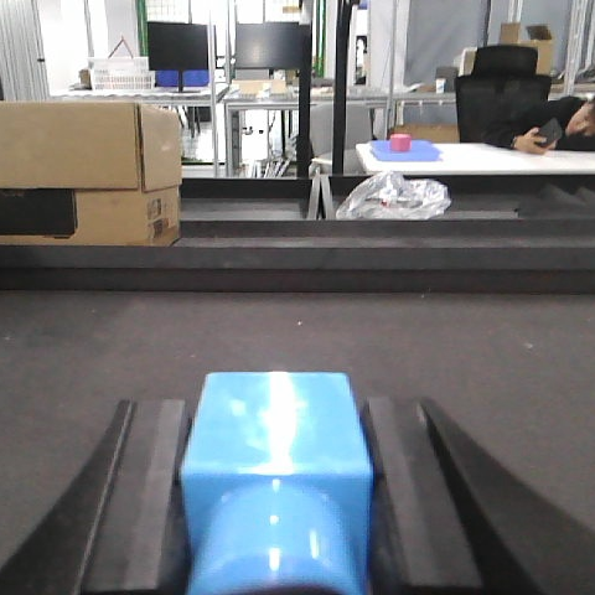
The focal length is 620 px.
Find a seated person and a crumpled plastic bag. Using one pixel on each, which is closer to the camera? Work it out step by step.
Seated person: pixel (577, 122), depth ≈ 226.2 cm
Crumpled plastic bag: pixel (396, 193), depth ≈ 167.1 cm
Comparison: 167.1 < 226.2
Answer: crumpled plastic bag
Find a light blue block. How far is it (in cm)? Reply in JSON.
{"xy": [275, 434], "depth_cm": 9.8}
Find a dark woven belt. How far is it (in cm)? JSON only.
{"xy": [285, 336], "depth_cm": 81.9}
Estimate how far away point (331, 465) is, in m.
0.090
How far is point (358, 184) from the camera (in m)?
1.847
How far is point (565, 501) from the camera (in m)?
0.527
